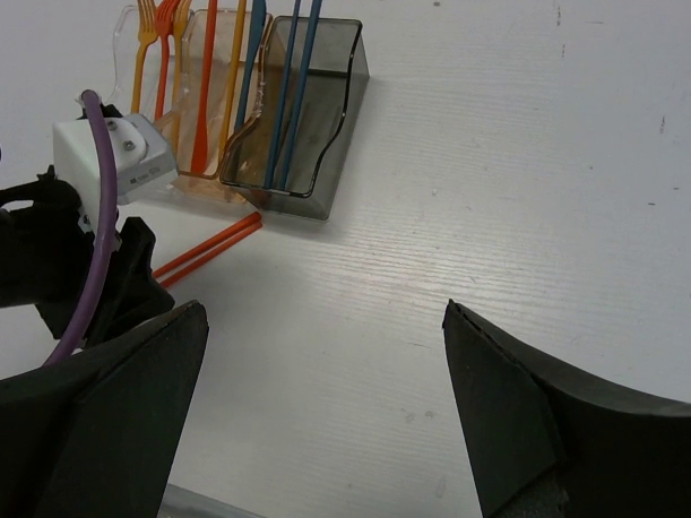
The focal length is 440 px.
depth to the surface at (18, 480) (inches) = 2.5
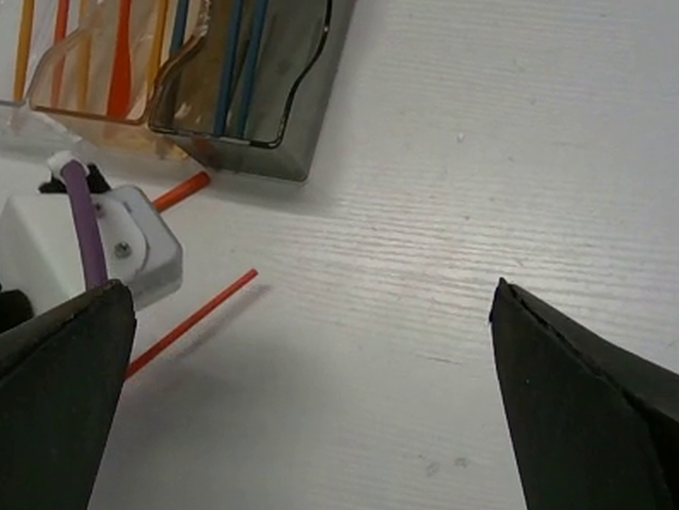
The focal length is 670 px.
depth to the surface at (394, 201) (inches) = 15.2
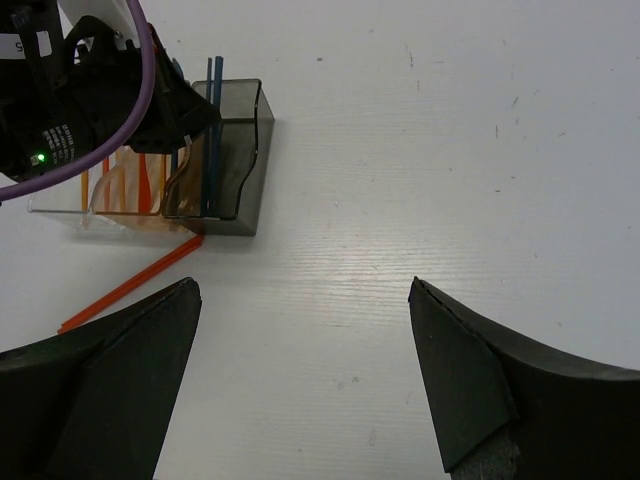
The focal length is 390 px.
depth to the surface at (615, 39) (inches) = 16.3
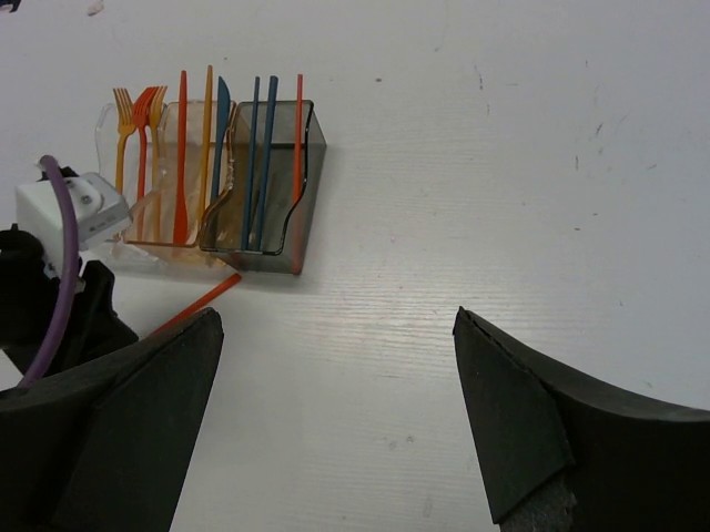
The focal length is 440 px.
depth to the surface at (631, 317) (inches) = 13.6
